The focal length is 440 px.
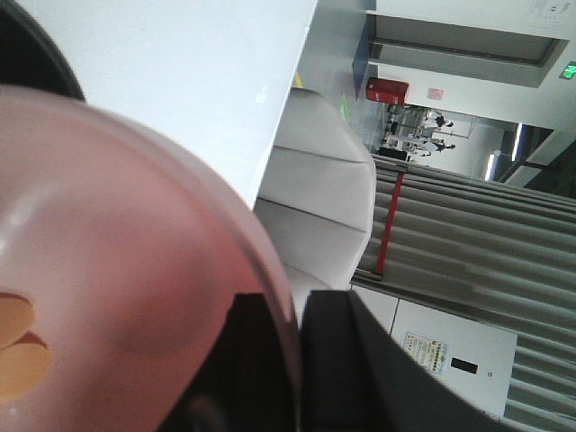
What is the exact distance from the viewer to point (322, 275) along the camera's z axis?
0.961 metres

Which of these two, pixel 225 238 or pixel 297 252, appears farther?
pixel 297 252

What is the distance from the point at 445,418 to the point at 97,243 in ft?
0.409

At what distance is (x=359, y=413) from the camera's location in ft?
0.246

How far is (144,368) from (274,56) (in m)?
0.557

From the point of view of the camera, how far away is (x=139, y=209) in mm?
145

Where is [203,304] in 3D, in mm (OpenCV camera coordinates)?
(-28, 34, 153)

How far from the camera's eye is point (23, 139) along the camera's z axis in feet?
0.393

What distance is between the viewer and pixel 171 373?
15.6 centimetres

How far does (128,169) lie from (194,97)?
0.346 metres

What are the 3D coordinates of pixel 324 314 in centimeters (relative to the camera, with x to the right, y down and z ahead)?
(0.9, 2.5, 10.3)

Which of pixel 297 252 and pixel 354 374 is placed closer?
pixel 354 374

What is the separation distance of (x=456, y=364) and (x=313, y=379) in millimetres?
3106

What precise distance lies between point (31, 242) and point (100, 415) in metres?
0.063

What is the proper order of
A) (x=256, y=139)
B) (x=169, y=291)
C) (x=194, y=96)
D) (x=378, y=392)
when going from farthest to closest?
(x=256, y=139)
(x=194, y=96)
(x=169, y=291)
(x=378, y=392)

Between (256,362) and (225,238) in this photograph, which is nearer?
(256,362)

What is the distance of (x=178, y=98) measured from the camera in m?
0.434

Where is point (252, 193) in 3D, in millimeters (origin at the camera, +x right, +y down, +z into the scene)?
(-53, -20, 705)

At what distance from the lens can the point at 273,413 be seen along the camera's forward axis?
0.077 meters

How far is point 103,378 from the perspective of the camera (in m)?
0.156

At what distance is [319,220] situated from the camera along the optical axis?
1.010 meters

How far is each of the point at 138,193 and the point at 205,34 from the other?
13.96 inches

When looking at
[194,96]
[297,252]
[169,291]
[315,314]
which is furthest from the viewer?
[297,252]
